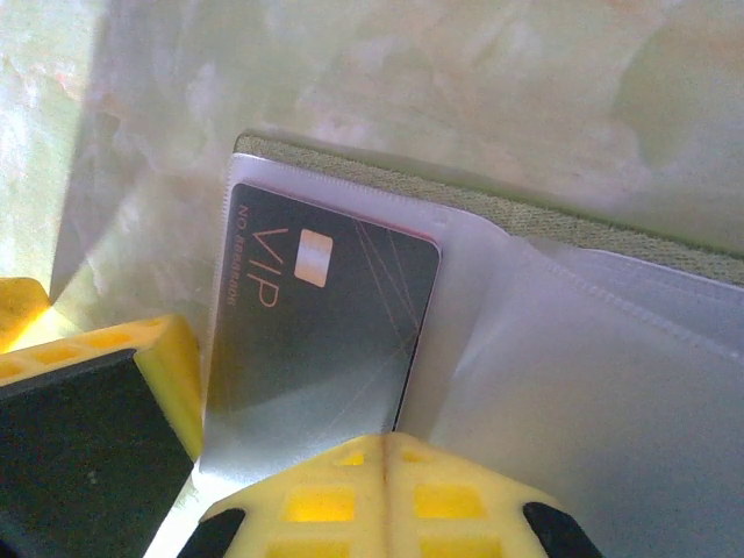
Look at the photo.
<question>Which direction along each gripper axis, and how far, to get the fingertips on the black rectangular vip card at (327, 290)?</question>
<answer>You'd move 1.3 cm to the left, 2.6 cm up and 2.5 cm forward.</answer>
